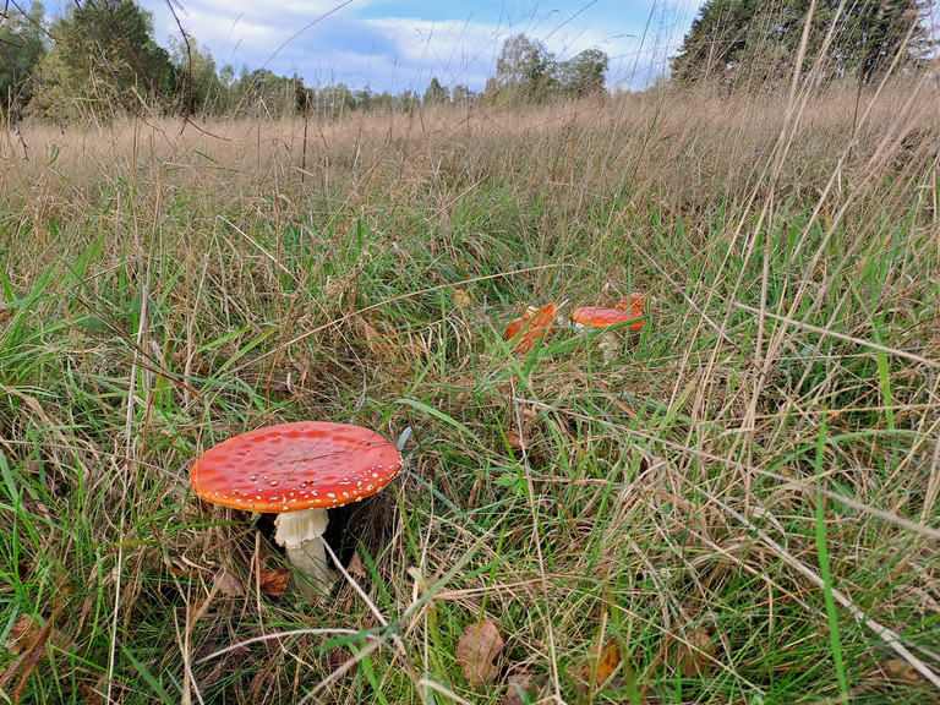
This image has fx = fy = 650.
> how long is the red mushroom cap at (295, 468)
I need it in inches. No need to be exact. Don't use digits.
Six inches.
> teleop here, will the dry leaf on ground at (479, 652) fit between the pads at 0.43 inches open? (yes/no)
No.
> How wide is the mushroom stem at (306, 548), so I know how far to open the claw? I need it in inches. No need to be exact. Don't use digits.
One inch.
